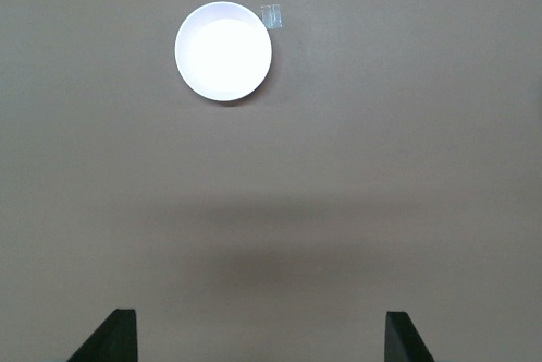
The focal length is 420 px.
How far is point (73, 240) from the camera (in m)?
0.60
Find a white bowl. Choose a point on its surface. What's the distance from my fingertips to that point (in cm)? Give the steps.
Where the fingertips would meet: pixel (263, 319), depth ≈ 16.4 cm
White bowl: pixel (222, 43), depth ≈ 56.1 cm
Ahead = object depth − fingertip depth = 56.1 − 16.4 = 39.7 cm
Right of the fingertips ≈ -7.9 cm
Down from the fingertips ≈ -21.7 cm
Total distance = √(ahead² + right² + down²) = √(39.7² + (-7.9)² + (-21.7)²) = 45.9 cm
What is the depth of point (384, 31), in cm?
55.6
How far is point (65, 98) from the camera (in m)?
0.57
